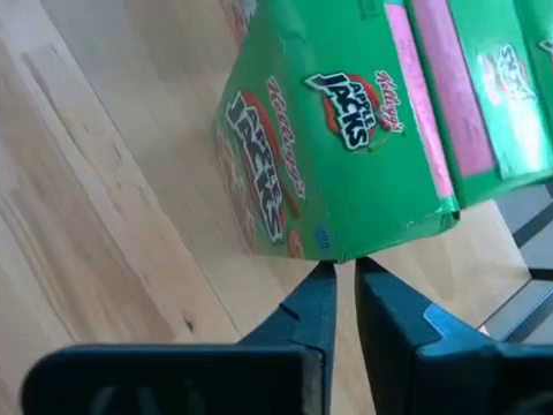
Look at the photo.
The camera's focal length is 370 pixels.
What is the distance between the camera and the surface at column 6, row 40? Roughly is fine.
320 millimeters.
Is it the surface at column 273, row 186 or the surface at column 270, row 45 that's farther from the camera?
The surface at column 273, row 186.
How far does the surface at column 20, row 165 lie from the point of view of this shot? Roughly is fine.
314 millimeters.
Which is closest to the camera between the surface at column 346, row 58 and the surface at column 120, row 69?
The surface at column 346, row 58.
Depth to the surface at column 451, row 42, please. Roughly is fine.
96 millimeters.
Calculate the distance from the surface at column 273, row 186 to the surface at column 120, row 69. Roughly is fine.
125 millimeters.
